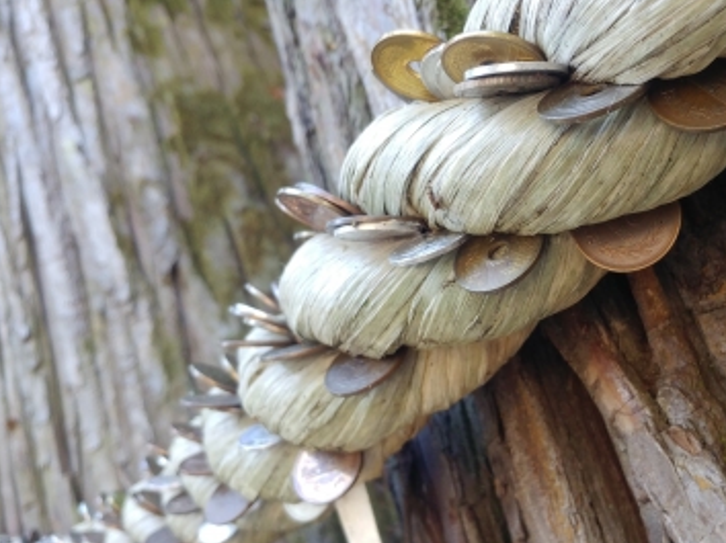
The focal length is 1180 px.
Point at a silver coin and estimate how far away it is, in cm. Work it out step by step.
Location: (507, 85)
Endpoints: (458, 91), (560, 80)
Apparent size = √((560 − 458)² + (91 − 80)²) = 103 px
Real size ≈ 1.9 cm
Distance from the camera = focal length × real size ÷ apparent size = 1180 × 1.9 ÷ 103 = 21.8 cm
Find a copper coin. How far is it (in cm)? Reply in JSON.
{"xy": [714, 95], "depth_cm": 22.6}
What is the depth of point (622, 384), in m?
0.284
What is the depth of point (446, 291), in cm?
25.5
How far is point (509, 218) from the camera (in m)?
0.236
